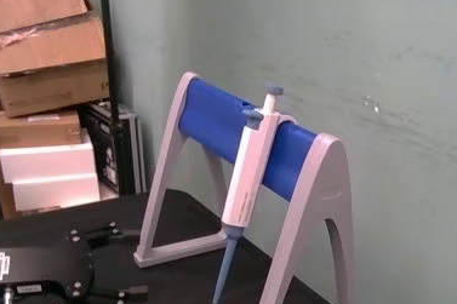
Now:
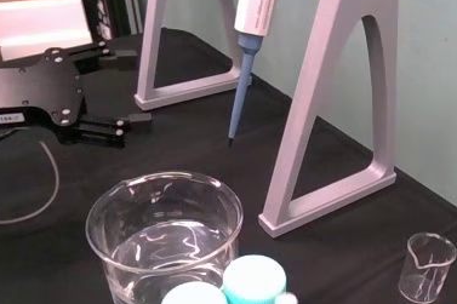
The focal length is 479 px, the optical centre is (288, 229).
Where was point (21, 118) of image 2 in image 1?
[39, 288]
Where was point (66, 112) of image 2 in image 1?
[77, 285]
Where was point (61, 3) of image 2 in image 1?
[74, 148]
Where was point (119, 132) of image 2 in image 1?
[120, 302]
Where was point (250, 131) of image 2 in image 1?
[232, 290]
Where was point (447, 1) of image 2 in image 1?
[406, 179]
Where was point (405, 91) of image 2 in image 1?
[375, 247]
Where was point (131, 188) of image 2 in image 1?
out of view
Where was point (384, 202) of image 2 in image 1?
out of view
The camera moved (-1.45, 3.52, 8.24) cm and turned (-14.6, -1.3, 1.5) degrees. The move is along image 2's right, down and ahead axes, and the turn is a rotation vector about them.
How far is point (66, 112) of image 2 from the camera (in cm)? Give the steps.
Same point in image 1: (77, 285)
Lens distortion: small
Without the rotation = (77, 285) rotated by (14.6, 1.3, -1.5) degrees = (90, 168)
Shift in y = 168 - 112 = 56 px
Pixels from centre = 168 - 229 = -61 px
Depth = (focal length * move down - pixels from centre * move ahead) / shift = (479 * 3.52 - (-61) * 8.24) / 56 = (1686.08 - (-502.64)) / 56 = 2188.72 / 56 = 39.1 cm
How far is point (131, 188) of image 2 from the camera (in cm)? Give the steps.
Same point in image 1: out of view, so can't triangulate
Estimated depth: about 32.0 cm
